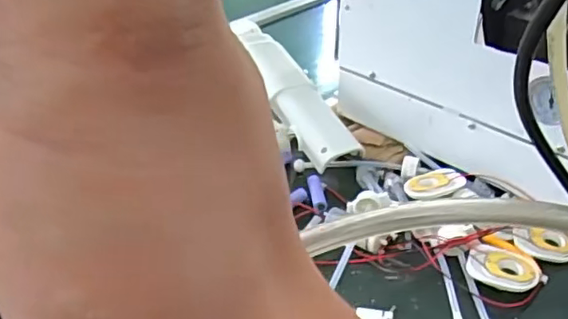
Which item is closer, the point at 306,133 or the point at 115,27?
the point at 115,27

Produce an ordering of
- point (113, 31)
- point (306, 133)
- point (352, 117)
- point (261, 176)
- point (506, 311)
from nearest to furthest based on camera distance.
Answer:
point (113, 31) → point (261, 176) → point (506, 311) → point (306, 133) → point (352, 117)

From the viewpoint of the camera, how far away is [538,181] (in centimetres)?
57.5

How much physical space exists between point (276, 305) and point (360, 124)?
65.4cm

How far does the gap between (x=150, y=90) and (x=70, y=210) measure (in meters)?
0.02

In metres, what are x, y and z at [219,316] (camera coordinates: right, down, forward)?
(-0.008, 0.020, 0.073)

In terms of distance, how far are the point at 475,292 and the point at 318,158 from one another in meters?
0.23

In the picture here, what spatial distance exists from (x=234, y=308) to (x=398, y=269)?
478mm

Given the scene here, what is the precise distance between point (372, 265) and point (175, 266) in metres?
0.49

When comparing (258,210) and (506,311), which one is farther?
(506,311)

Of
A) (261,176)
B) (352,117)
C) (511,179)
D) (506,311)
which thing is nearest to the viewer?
(261,176)

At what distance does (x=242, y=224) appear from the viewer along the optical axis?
78 millimetres

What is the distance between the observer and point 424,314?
1.592 ft

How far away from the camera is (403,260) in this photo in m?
0.55

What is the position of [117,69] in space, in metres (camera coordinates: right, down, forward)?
(-0.018, -0.010, 0.063)

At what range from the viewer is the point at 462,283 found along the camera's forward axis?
1.659 feet

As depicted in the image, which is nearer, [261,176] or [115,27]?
[115,27]

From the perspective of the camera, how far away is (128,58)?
63 mm

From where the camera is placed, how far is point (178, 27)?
0.07 meters

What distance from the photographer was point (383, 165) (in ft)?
2.17

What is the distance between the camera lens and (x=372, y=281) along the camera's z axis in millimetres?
523

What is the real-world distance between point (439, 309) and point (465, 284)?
3.7cm

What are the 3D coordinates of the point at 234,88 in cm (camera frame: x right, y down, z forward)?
(-0.7, -0.9, 7.7)
